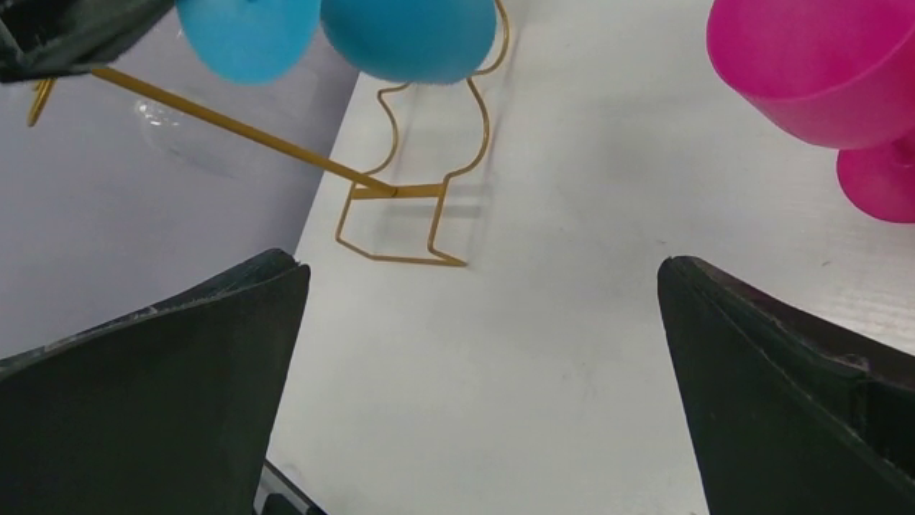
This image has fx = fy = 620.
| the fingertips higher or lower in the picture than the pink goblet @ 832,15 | lower |
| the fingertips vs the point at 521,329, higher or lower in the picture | higher |
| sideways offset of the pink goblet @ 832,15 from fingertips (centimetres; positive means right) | +15.8 |
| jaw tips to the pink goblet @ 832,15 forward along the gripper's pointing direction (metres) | 0.161 |
